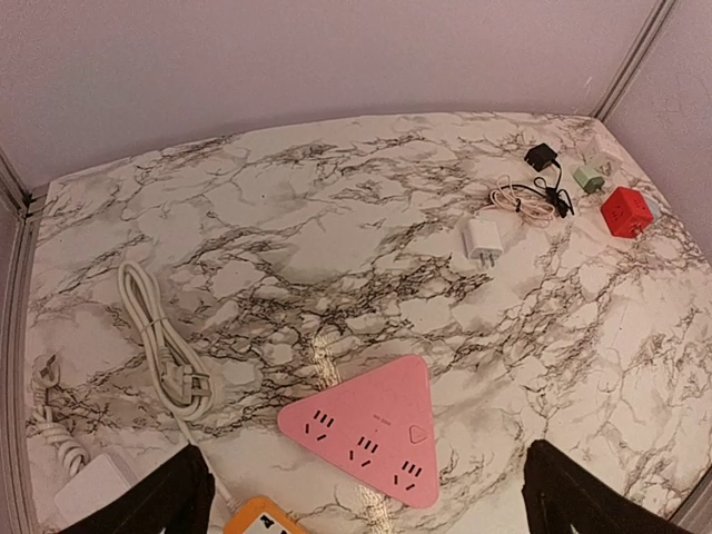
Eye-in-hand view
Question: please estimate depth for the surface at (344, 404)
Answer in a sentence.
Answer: In this image, the depth of the surface at (344, 404) is roughly 0.30 meters.

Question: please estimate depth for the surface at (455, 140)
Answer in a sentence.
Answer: In this image, the depth of the surface at (455, 140) is roughly 0.57 meters.

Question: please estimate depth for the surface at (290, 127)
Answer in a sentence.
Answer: In this image, the depth of the surface at (290, 127) is roughly 0.52 meters.

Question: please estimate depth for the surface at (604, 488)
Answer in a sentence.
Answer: In this image, the depth of the surface at (604, 488) is roughly 0.06 meters.

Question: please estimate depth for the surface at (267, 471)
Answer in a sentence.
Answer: In this image, the depth of the surface at (267, 471) is roughly 0.29 meters.

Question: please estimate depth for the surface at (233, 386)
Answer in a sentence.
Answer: In this image, the depth of the surface at (233, 386) is roughly 0.32 meters.

